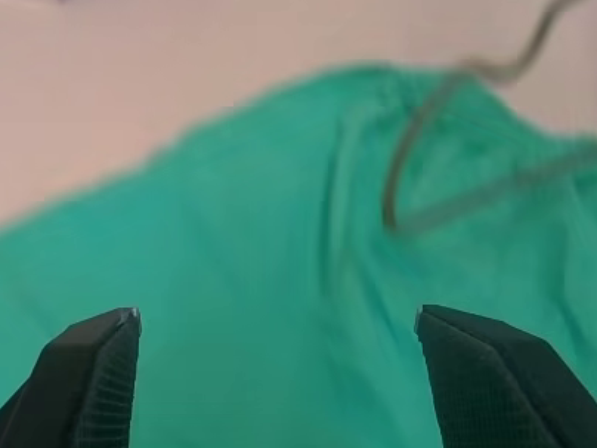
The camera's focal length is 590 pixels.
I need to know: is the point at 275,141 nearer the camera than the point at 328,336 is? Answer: no
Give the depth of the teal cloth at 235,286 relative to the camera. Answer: Depth: 261mm.
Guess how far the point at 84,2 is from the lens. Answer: Roughly 469mm from the viewpoint.
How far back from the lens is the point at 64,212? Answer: 278mm.
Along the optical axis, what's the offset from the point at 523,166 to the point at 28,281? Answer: Depth difference is -86mm.
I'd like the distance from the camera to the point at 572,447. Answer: Depth: 64mm.
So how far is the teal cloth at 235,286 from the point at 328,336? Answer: Somewhere around 47mm.
